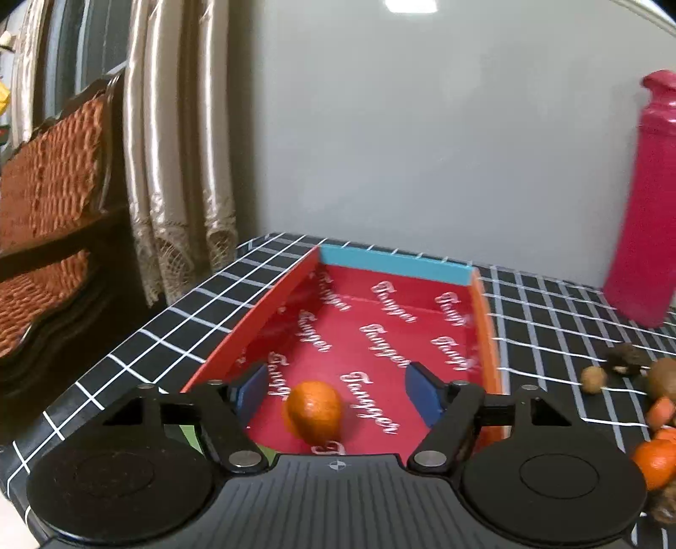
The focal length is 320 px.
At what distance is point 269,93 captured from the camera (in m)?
0.491

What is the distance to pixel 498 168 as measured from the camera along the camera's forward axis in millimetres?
415

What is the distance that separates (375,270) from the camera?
333 millimetres

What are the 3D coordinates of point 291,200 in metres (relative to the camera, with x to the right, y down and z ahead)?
(-0.087, -0.172, 0.574)

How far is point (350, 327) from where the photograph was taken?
0.305m

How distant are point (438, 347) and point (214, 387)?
0.228 meters

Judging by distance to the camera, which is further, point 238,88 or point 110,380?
point 238,88

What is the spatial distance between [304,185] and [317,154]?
6.3cm

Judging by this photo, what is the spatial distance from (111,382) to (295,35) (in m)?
0.588

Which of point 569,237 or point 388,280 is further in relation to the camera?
point 569,237

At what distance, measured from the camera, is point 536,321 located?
1.051 feet

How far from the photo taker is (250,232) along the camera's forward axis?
63.6 centimetres

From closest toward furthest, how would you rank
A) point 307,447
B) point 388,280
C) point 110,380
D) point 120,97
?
point 307,447 → point 110,380 → point 388,280 → point 120,97

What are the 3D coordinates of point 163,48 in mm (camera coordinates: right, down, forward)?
(-294, -412, 350)

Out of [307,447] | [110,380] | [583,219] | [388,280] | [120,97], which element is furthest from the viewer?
[120,97]

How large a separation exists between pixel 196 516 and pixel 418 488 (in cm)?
4.2

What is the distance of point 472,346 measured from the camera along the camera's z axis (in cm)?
25.0

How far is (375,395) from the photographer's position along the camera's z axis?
22.7 centimetres

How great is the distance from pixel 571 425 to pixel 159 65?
63.0 centimetres

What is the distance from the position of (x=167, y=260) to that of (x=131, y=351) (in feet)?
1.006

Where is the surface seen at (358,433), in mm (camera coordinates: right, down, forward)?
(14, 95, 197)

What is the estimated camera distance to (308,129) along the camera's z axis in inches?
19.66

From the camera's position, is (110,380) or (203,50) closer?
(110,380)
